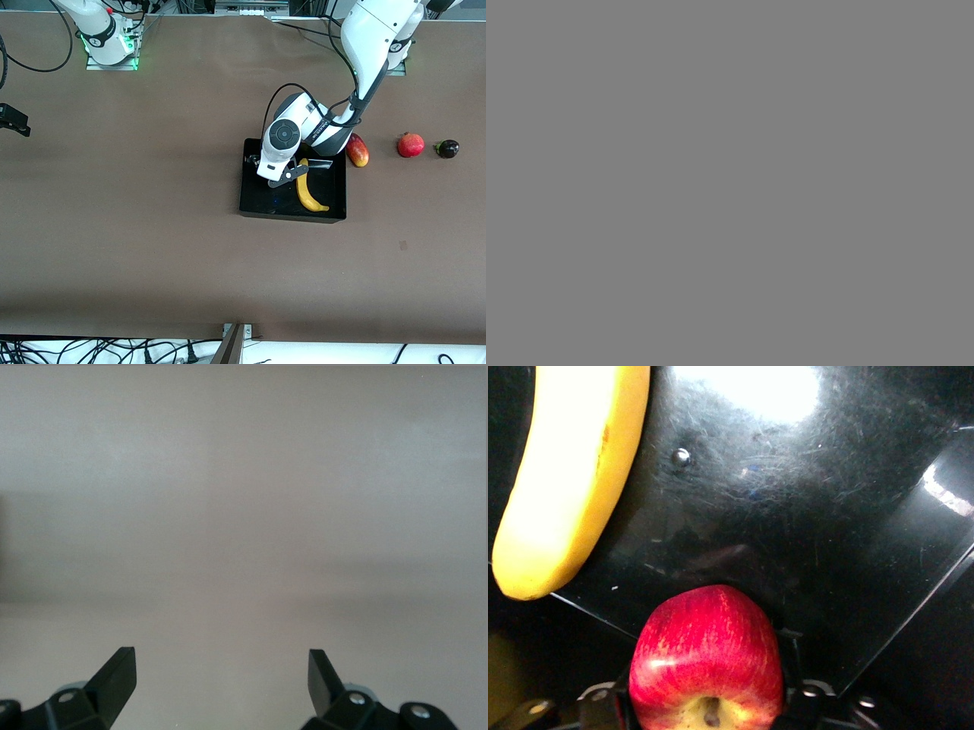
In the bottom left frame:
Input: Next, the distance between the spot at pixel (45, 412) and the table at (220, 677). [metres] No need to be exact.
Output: I'd say 0.59 m.
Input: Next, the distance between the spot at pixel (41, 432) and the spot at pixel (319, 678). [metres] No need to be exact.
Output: I'd say 0.62 m.
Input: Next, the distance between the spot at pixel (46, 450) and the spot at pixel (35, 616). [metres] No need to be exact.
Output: I'd say 0.32 m.
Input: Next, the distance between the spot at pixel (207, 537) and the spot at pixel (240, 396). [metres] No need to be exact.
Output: I'd say 0.25 m.
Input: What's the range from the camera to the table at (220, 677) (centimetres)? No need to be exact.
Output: 59 cm, roughly.
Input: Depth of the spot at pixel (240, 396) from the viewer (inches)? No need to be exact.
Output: 20 in or so.
